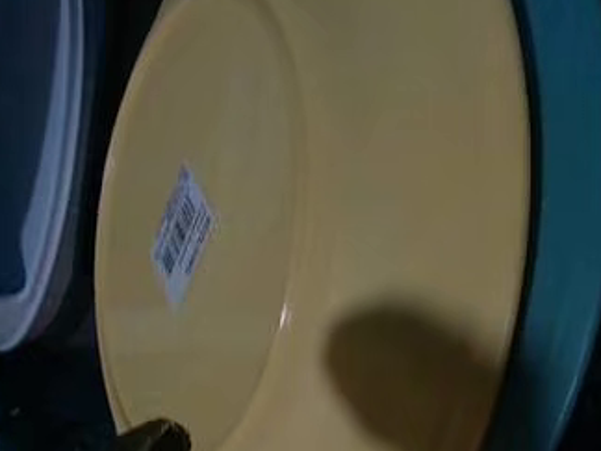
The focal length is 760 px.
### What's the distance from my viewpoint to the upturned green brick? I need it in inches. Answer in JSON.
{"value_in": null}

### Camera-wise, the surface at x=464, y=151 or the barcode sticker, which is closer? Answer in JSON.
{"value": "surface at x=464, y=151"}

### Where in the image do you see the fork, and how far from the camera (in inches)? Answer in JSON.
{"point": null, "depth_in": null}

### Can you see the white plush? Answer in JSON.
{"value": false}

